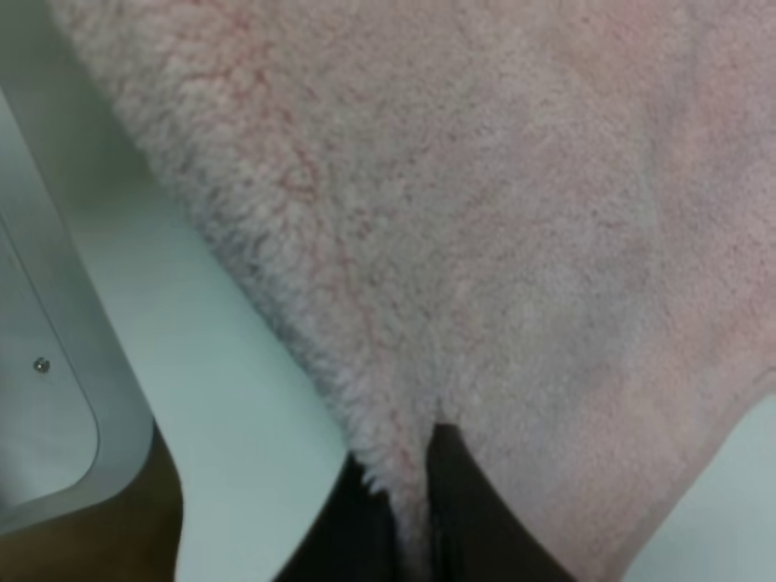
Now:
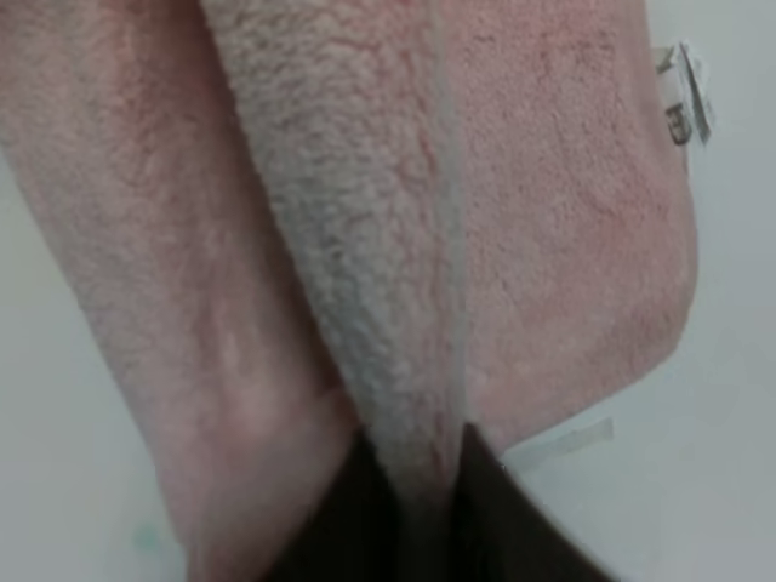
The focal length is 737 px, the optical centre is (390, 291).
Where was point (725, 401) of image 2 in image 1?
out of view
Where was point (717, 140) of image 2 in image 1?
out of view
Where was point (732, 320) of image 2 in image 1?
out of view
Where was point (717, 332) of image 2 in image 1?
out of view
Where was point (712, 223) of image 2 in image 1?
out of view
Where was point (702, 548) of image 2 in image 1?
out of view
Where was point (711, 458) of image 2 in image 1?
out of view
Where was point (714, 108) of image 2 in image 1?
out of view
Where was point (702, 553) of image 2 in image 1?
out of view
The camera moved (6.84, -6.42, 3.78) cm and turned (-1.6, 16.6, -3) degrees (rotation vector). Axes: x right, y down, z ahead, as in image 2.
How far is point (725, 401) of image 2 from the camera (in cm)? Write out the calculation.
Same point in image 1: out of view, so can't triangulate
Depth by eye: about 23.3 cm
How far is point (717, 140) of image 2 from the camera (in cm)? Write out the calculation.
Same point in image 1: out of view, so can't triangulate
Depth by eye: about 20.7 cm
